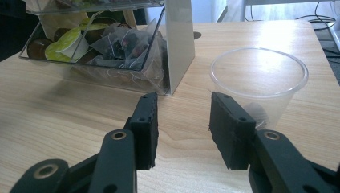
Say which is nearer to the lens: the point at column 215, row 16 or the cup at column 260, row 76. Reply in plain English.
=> In the depth comparison of the point at column 215, row 16 and the cup at column 260, row 76, the closer one is the cup at column 260, row 76.
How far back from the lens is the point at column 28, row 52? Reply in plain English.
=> The point at column 28, row 52 lies at roughly 30.5 cm from the camera.
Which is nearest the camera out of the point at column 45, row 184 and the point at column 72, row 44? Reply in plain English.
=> Comparing how far the point at column 45, row 184 and the point at column 72, row 44 are from the camera, the nearer is the point at column 45, row 184.
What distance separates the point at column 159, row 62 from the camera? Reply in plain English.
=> From the lens, the point at column 159, row 62 is about 24.2 cm away.
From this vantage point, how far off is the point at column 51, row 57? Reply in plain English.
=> Looking through the camera, the point at column 51, row 57 is about 28.0 cm away.
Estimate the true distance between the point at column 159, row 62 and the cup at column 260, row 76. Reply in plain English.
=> As the crow flies, the point at column 159, row 62 to the cup at column 260, row 76 is 12.8 cm.
